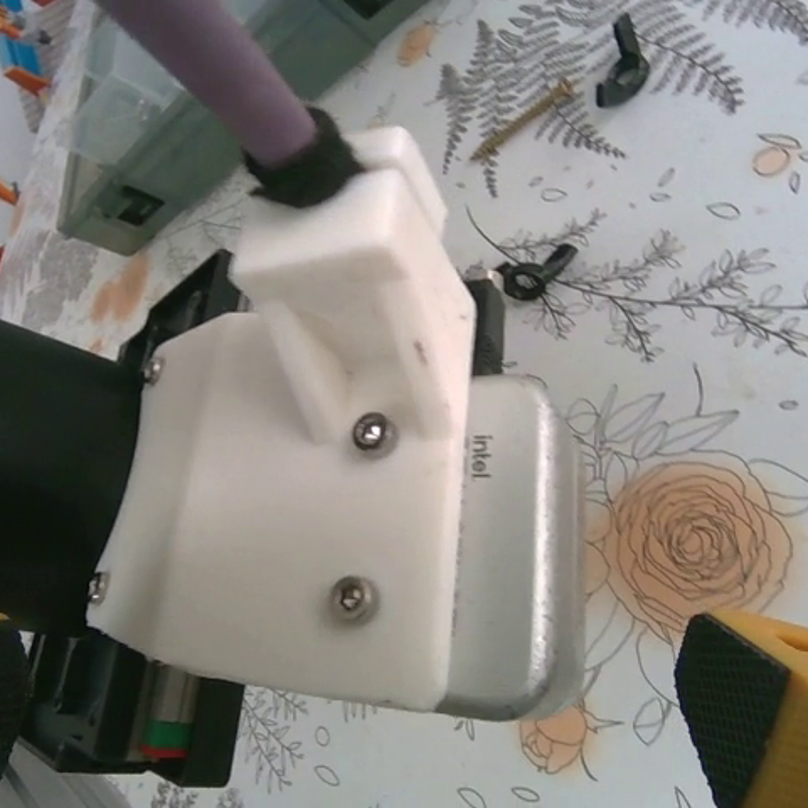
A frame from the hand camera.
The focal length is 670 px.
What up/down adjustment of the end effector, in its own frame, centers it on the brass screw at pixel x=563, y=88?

Up by 2.7 inches

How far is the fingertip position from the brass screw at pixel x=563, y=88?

About 7.2 inches

